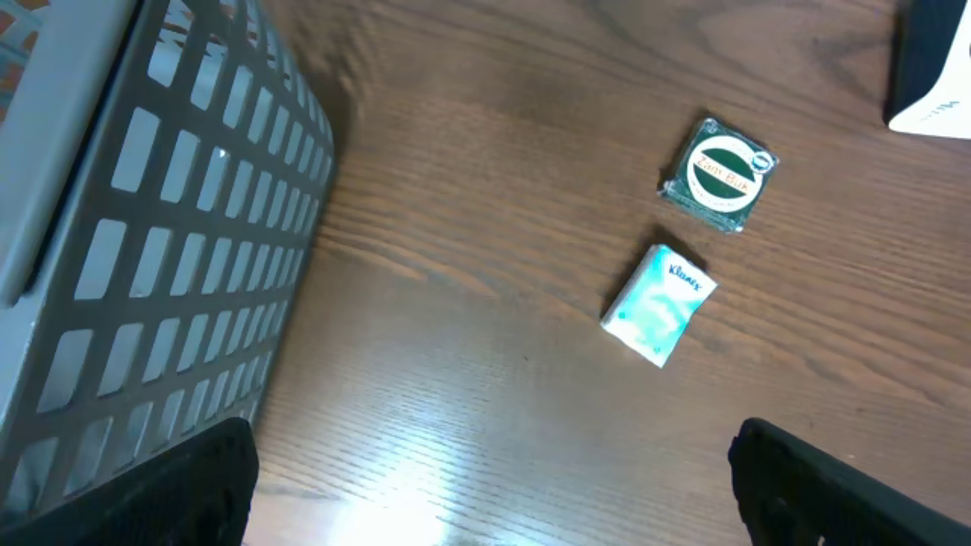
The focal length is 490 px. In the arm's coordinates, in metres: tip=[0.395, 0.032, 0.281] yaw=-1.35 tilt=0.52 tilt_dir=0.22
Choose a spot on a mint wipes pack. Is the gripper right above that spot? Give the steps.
Mint wipes pack: pixel (669, 287)
Going straight down, the gripper lands at: (488, 342)
Error right in the picture: about 0.128 m
Error up in the picture: about 0.042 m
Picture right, in the arm's axes = (cos(yaw), sin(yaw)) = (cos(-1.35), sin(-1.35)) = (0.219, -0.976)
Picture up, in the arm's axes = (-sin(yaw), cos(yaw)) = (0.976, 0.219)
Move = error right * picture right + error up * picture up = 0.128 * (0.219, -0.976) + 0.042 * (0.976, 0.219) = (0.069, -0.116) m
Goal = tip + move = (0.395, 0.032) + (0.069, -0.116) = (0.464, -0.084) m
Length of the move = sqrt(0.069^2 + (-0.116)^2) = 0.135 m
Lined up (within 0.02 m)? 0.135 >= 0.02, so no
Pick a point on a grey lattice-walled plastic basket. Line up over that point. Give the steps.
Grey lattice-walled plastic basket: pixel (167, 138)
Going straight down, the gripper lands at: (488, 342)
Error right in the picture: about -0.110 m
Error up in the picture: about 0.084 m
Picture right, in the arm's axes = (cos(yaw), sin(yaw)) = (cos(-1.35), sin(-1.35)) = (0.219, -0.976)
Picture up, in the arm's axes = (-sin(yaw), cos(yaw)) = (0.976, 0.219)
Move = error right * picture right + error up * picture up = -0.110 * (0.219, -0.976) + 0.084 * (0.976, 0.219) = (0.058, 0.126) m
Goal = tip + move = (0.395, 0.032) + (0.058, 0.126) = (0.453, 0.158) m
Length of the move = sqrt(0.058^2 + 0.126^2) = 0.139 m
Lined up to begin with (within 0.02 m)? 0.139 >= 0.02, so no
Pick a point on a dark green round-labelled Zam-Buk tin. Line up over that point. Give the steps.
Dark green round-labelled Zam-Buk tin: pixel (725, 166)
Going straight down, the gripper lands at: (488, 342)
Error right in the picture: about 0.173 m
Error up in the picture: about 0.130 m
Picture right, in the arm's axes = (cos(yaw), sin(yaw)) = (cos(-1.35), sin(-1.35)) = (0.219, -0.976)
Picture up, in the arm's axes = (-sin(yaw), cos(yaw)) = (0.976, 0.219)
Move = error right * picture right + error up * picture up = 0.173 * (0.219, -0.976) + 0.130 * (0.976, 0.219) = (0.165, -0.140) m
Goal = tip + move = (0.395, 0.032) + (0.165, -0.140) = (0.560, -0.108) m
Length of the move = sqrt(0.165^2 + (-0.140)^2) = 0.216 m
Lined up to begin with (within 0.02 m)? 0.216 >= 0.02, so no
